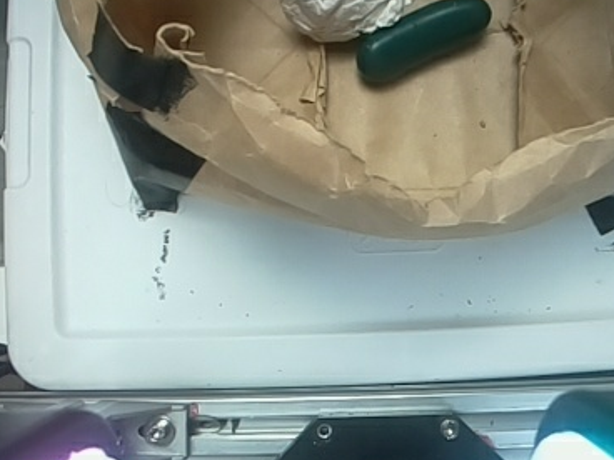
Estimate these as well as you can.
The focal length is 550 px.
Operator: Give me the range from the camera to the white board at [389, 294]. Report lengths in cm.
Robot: 26.6 centimetres or so.
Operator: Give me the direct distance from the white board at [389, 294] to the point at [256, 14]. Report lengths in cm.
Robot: Estimated: 15.6 centimetres.
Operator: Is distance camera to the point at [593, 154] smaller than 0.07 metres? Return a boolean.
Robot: false
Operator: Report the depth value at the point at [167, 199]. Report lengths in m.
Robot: The depth is 0.267 metres.
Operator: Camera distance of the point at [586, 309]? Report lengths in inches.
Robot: It's roughly 10.4 inches from the lens.
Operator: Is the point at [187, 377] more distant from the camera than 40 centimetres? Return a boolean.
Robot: false
